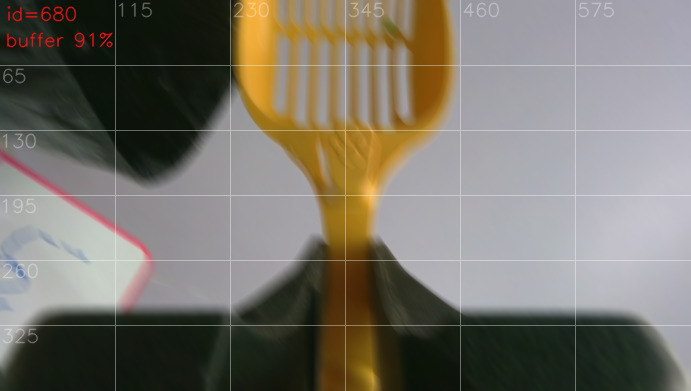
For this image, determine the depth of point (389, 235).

58.6 cm

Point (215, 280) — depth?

62.6 cm

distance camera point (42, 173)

52.2 cm

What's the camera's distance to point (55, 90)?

11.9 cm

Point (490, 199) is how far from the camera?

55.3 cm

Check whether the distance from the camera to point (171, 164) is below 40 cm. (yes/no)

yes

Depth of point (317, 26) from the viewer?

18.6 cm

